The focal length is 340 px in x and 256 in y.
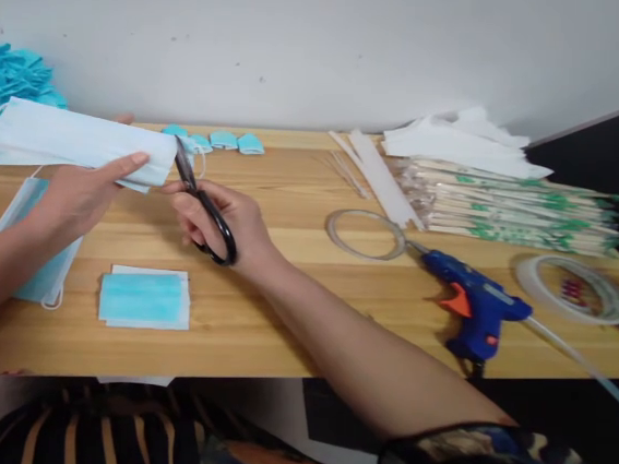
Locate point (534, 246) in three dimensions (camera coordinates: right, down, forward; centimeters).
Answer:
(23.0, 1.6, 56.9)

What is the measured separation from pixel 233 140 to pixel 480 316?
1.150 ft

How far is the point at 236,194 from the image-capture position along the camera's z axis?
30.6 centimetres

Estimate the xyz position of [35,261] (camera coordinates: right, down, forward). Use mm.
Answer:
(-204, 39, 223)

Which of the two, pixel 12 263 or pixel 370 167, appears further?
pixel 370 167

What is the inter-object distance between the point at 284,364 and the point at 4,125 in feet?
1.229

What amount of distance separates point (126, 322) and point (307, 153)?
37.4cm

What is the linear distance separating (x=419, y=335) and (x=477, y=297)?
8.1cm

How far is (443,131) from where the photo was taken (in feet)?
1.970

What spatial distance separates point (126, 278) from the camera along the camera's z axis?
0.986 ft

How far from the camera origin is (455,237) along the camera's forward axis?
527 millimetres

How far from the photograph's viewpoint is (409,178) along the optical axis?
0.544 metres

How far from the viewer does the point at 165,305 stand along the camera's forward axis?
1.002 ft

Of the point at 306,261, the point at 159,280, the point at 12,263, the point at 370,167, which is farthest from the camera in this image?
the point at 370,167

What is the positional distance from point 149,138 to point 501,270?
43.9 cm

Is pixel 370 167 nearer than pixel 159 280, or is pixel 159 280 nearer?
pixel 159 280

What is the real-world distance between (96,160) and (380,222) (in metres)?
0.347

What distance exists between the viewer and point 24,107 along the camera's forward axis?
211mm

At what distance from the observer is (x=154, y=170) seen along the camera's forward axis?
0.894 ft

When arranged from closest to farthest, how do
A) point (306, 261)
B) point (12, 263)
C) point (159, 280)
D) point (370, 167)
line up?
point (12, 263), point (159, 280), point (306, 261), point (370, 167)

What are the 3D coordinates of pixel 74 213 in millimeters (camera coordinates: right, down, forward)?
(-172, -14, 229)

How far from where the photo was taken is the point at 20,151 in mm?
218
